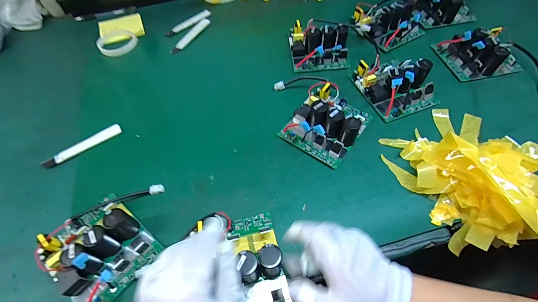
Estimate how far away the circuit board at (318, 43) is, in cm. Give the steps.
Edge pixels: (288, 38), (347, 38)
Physical size ≈ 13.2 cm
Size in pixels = 347 − 288 = 59 px
Focal length ≈ 270 px
Depth = focal length × physical size ÷ size in pixels = 270 × 13.2 ÷ 59 = 60.4 cm
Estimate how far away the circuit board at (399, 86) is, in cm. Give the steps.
Edge pixels: (354, 85), (434, 86)
Physical size ≈ 15.4 cm
Size in pixels = √((434 − 354)² + (86 − 85)²) = 80 px
Depth = focal length × physical size ÷ size in pixels = 270 × 15.4 ÷ 80 = 52.0 cm
